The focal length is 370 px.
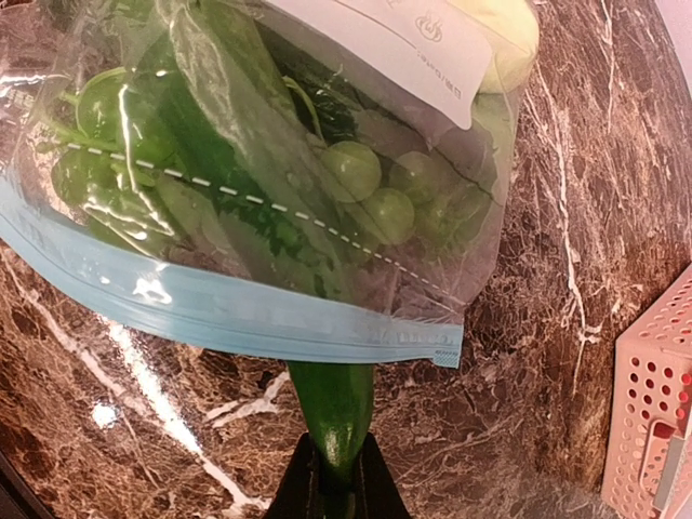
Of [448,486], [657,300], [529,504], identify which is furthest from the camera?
[657,300]

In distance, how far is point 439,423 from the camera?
0.179 meters

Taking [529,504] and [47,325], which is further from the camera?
[529,504]

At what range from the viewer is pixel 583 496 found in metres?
0.245

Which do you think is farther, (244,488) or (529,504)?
(529,504)

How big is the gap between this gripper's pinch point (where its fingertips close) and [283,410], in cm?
6.5

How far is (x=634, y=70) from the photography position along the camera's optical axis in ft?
0.754

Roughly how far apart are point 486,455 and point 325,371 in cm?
17.0

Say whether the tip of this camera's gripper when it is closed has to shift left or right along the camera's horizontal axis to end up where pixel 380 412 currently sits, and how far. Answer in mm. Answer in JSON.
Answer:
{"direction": "right", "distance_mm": 21}

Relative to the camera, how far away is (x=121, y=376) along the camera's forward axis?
0.429 ft

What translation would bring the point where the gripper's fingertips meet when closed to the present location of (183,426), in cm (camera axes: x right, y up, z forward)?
(-6.6, -2.0, 4.6)

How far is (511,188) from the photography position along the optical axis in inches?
7.22

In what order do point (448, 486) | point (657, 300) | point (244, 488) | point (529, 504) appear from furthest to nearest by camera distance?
point (657, 300), point (529, 504), point (448, 486), point (244, 488)

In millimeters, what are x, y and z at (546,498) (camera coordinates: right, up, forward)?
(170, -193, 223)

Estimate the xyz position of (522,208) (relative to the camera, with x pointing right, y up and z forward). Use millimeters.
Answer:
(104, 29, 187)

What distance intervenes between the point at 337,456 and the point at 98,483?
0.134 metres

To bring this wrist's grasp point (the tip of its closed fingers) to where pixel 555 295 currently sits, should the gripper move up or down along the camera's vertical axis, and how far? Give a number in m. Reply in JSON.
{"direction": "up", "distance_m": 0.030}

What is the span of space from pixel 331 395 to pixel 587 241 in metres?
0.214

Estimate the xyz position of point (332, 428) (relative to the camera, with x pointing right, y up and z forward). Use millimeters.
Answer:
(-1, -41, 83)

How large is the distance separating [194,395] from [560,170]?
0.770ft

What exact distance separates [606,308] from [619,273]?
31 mm

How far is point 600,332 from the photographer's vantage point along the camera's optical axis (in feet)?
0.725

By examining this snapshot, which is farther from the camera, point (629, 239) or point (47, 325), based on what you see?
point (629, 239)

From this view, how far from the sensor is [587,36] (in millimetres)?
206

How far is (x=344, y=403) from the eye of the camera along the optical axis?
0.085 metres

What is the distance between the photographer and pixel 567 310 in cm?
20.5

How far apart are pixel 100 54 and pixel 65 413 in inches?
5.70
